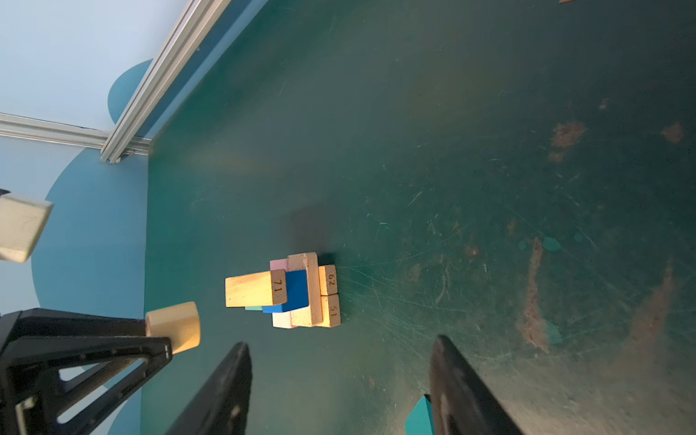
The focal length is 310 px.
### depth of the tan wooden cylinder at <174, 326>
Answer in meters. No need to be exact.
It's 0.20 meters away.

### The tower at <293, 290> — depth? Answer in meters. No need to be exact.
Roughly 0.27 meters.

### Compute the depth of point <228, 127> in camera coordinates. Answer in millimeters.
It's roughly 460 millimeters from the lens.

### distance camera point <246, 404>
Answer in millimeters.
Close to 97 millimeters.

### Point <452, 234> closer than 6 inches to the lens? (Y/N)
N.

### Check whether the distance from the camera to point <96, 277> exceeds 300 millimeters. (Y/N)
Y.

